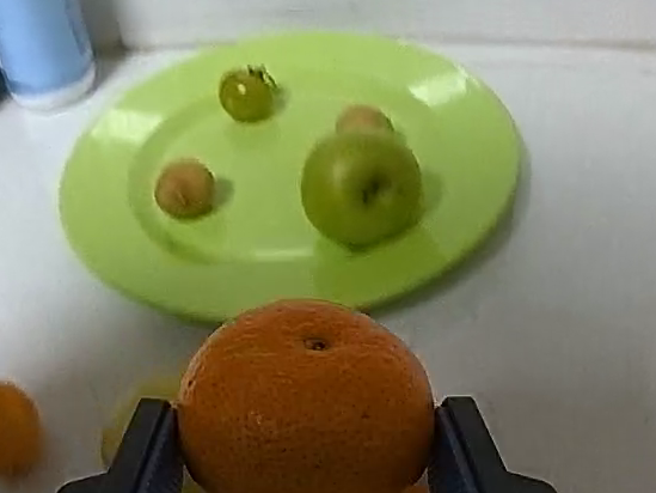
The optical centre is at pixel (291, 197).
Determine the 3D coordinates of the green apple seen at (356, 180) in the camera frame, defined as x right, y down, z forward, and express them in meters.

(0.021, -0.015, 0.289)

